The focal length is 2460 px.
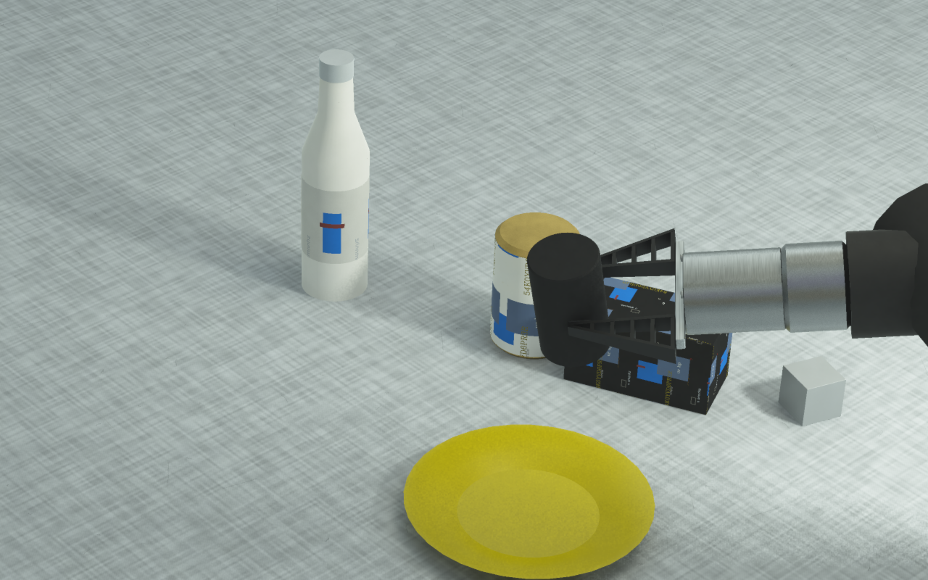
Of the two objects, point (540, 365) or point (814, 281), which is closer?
point (814, 281)

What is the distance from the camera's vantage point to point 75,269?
7.374ft

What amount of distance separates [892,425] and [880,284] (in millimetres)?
594

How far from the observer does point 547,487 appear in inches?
78.41

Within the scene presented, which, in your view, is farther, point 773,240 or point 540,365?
point 773,240

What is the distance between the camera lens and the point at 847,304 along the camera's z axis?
1.528 metres

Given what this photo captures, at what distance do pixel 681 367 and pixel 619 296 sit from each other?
0.085m

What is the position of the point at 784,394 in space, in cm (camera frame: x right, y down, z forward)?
(27.3, 8.9, 209.8)

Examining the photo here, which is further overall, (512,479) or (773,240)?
(773,240)

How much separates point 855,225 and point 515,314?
0.415 metres

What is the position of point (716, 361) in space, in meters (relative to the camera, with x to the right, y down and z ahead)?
(0.213, 0.060, 2.079)

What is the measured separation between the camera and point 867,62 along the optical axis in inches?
104.32

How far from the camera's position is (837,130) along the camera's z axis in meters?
2.521

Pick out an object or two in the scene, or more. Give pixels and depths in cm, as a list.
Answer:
- bottle [335,188]: 215.4 cm
- plate [528,502]: 197.5 cm

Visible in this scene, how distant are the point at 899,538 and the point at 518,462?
312mm

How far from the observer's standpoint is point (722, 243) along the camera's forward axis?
7.634ft

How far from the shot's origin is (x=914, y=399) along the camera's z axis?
6.963 ft

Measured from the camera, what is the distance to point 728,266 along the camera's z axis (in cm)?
154.9
